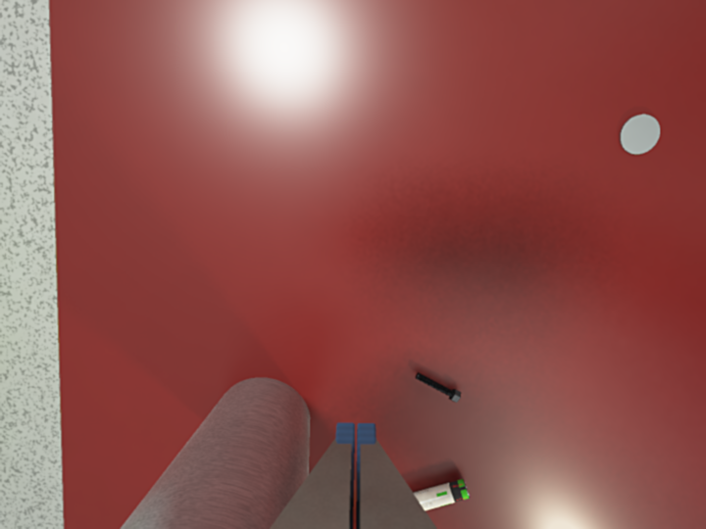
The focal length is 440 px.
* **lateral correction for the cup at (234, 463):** left
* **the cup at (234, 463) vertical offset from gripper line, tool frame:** 39mm down
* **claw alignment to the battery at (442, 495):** 50mm right, then 119mm down
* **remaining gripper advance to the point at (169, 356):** 109mm
